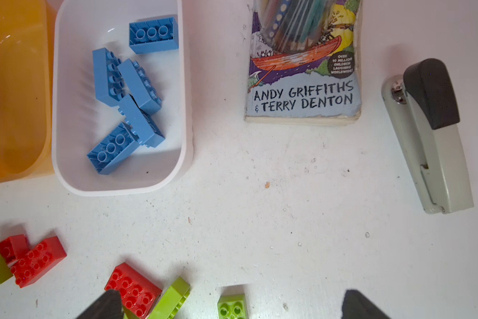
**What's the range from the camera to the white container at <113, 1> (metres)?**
0.315

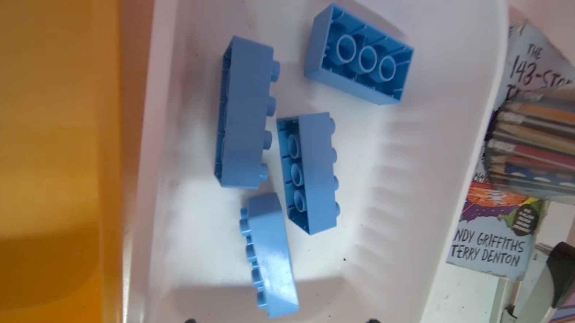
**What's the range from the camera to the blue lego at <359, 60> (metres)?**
0.142

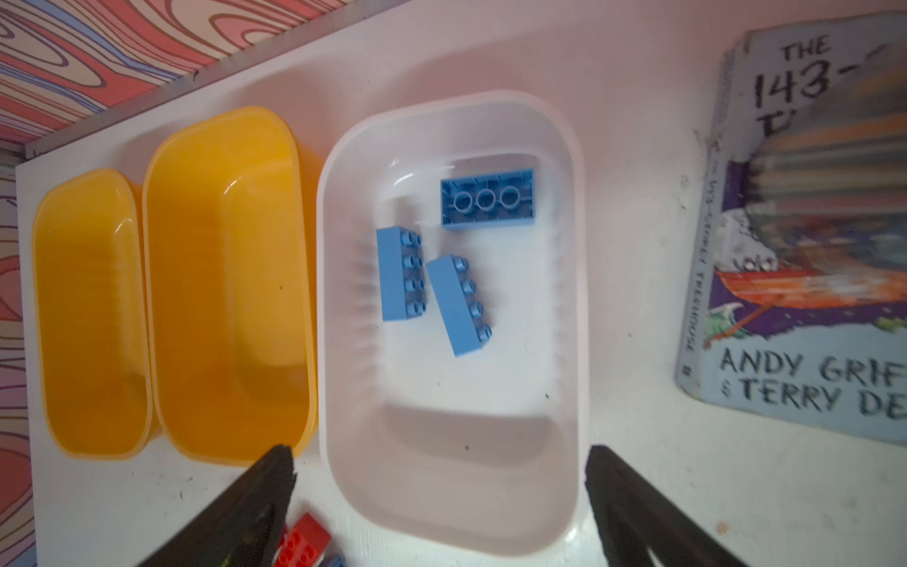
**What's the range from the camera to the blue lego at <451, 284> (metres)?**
0.214

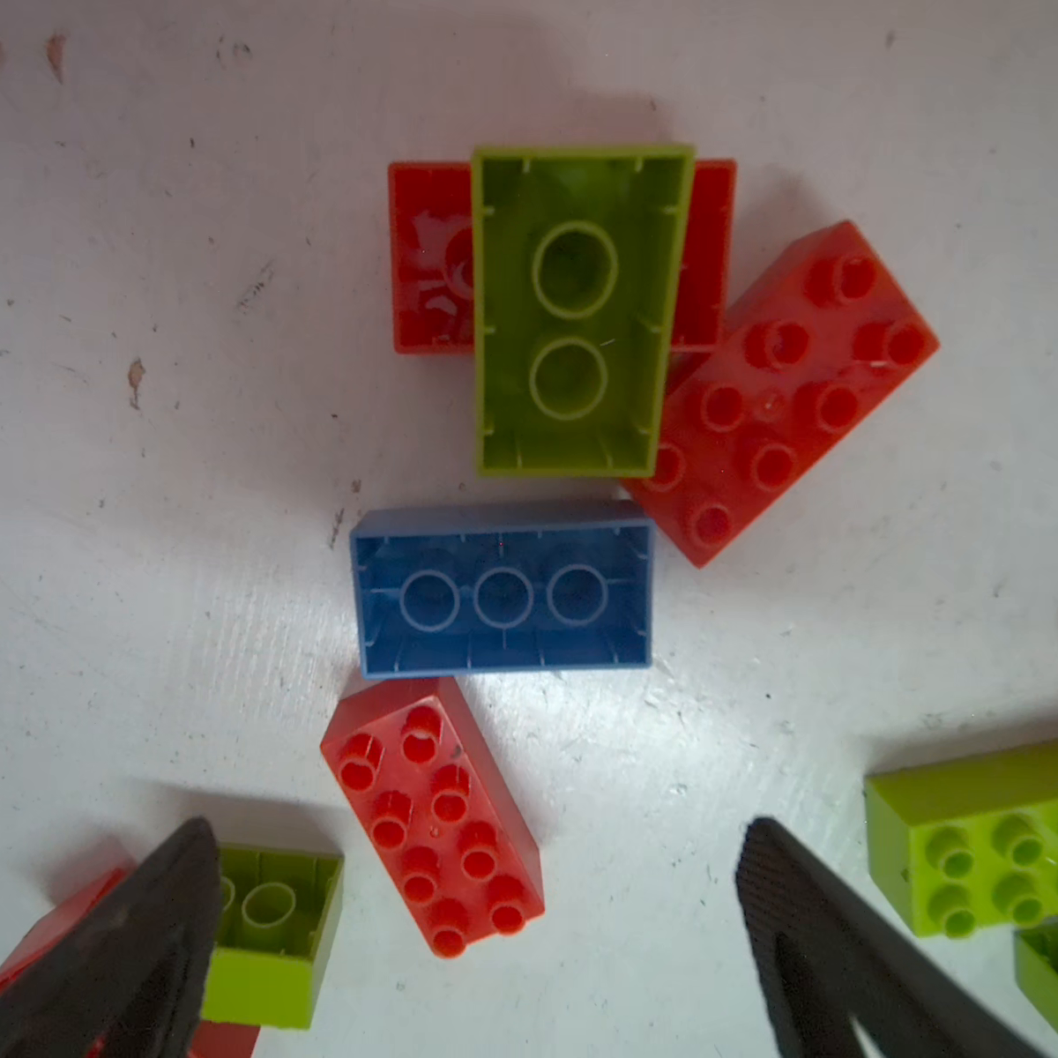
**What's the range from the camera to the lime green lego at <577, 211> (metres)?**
0.091

